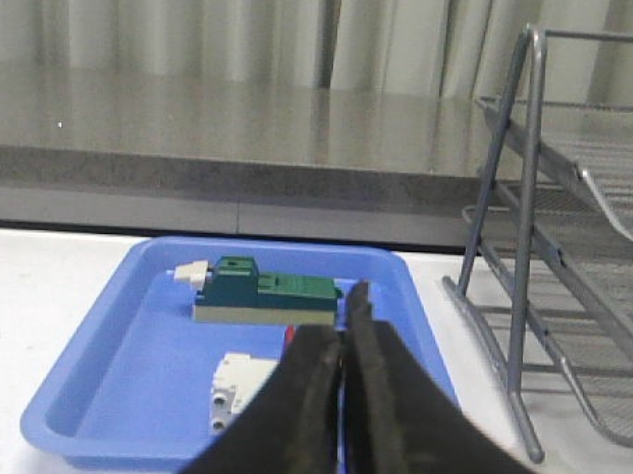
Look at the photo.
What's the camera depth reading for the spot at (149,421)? ~0.45 meters
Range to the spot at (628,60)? ~1.29 meters
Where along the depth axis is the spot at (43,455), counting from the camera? ~0.42 meters
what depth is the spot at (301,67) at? ~1.24 meters
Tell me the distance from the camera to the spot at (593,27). ~1.22 meters
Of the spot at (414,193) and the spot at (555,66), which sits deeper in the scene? The spot at (555,66)
